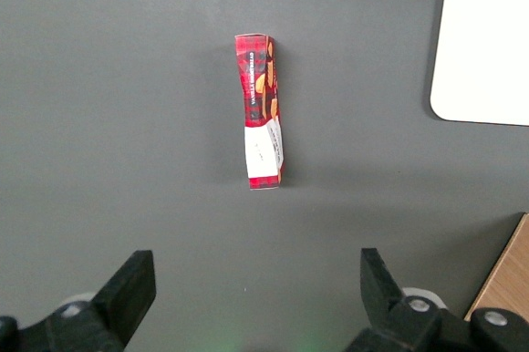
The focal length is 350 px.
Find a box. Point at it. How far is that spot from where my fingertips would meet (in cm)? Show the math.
Where the fingertips would meet: at (254, 251), depth: about 16.3 cm
Box: at (254, 48), depth: about 44.3 cm
Forward = object depth - fingertip depth = 44.3 - 16.3 = 28.0 cm
Right of the fingertips: about -2.0 cm
Down from the fingertips: about -16.4 cm
Distance = sqrt(forward^2 + right^2 + down^2) = sqrt(28.0^2 + (-2.0)^2 + (-16.4)^2) = 32.5 cm
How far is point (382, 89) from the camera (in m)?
0.56
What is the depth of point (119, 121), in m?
0.59
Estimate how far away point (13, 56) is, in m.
0.57
